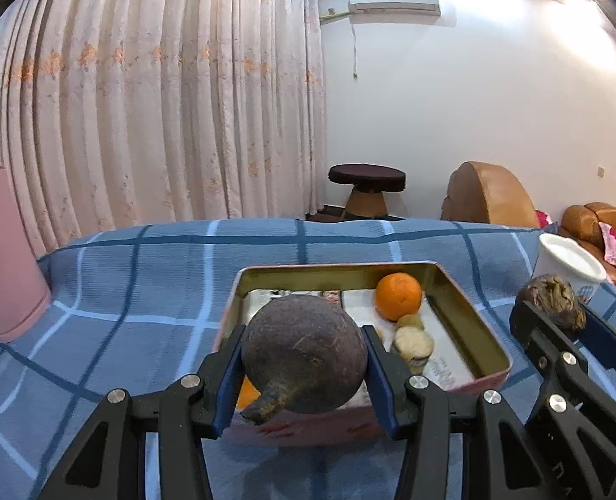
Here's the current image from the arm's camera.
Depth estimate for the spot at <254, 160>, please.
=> Approx. 158.0 centimeters
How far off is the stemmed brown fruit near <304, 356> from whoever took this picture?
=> Approx. 7.8 centimeters
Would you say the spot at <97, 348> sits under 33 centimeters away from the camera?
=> Yes
